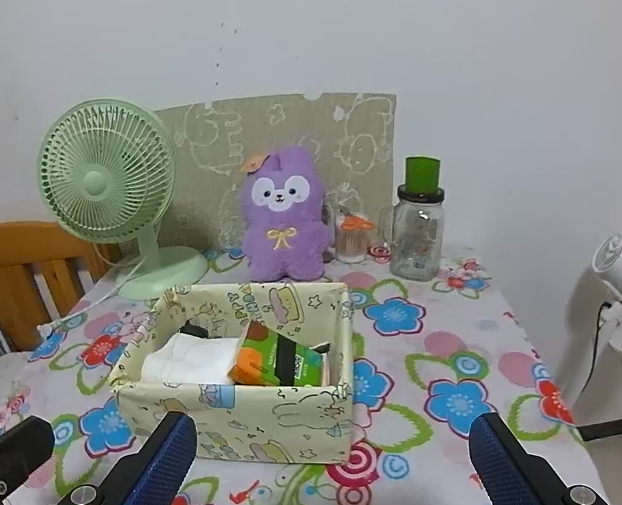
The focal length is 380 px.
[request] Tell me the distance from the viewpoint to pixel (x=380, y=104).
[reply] 60.3 centimetres
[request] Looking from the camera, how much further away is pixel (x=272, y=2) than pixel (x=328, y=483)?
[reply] 26.5 centimetres
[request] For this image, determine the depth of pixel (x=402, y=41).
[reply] 55.1 centimetres
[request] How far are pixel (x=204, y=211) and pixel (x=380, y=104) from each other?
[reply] 37.3 centimetres
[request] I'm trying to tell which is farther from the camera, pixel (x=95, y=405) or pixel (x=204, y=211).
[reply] pixel (x=204, y=211)
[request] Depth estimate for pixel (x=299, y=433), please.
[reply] 26.1 centimetres
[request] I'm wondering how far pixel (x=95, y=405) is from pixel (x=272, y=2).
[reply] 64.4 centimetres
